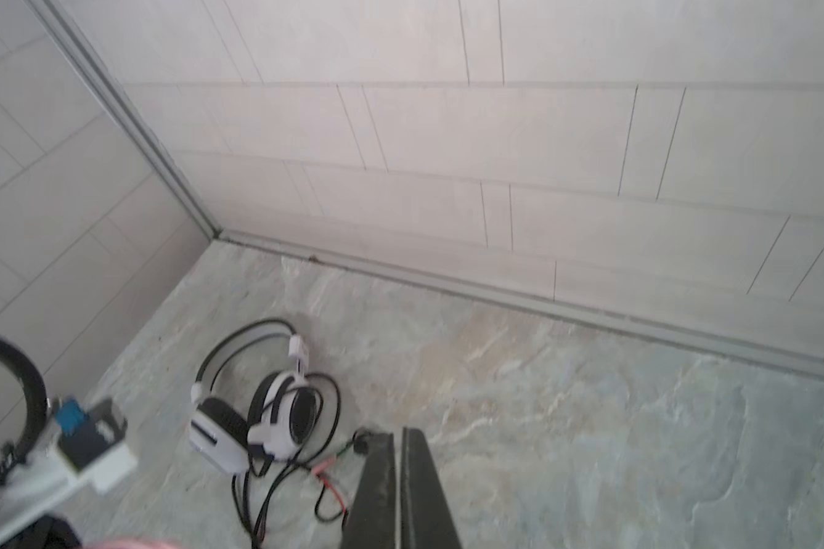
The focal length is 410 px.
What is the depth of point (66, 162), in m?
0.699
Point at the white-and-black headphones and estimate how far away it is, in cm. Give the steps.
Location: (231, 439)
Edge pixels: (195, 408), (309, 384)
Apparent size = sqrt((309 - 195)^2 + (408 - 384)^2) = 116 px
Real size ≈ 14.6 cm
Distance from the camera = focal length * real size / apparent size = 410 * 14.6 / 116 = 51.6 cm
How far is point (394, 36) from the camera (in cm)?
44.9
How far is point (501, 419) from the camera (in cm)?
52.8
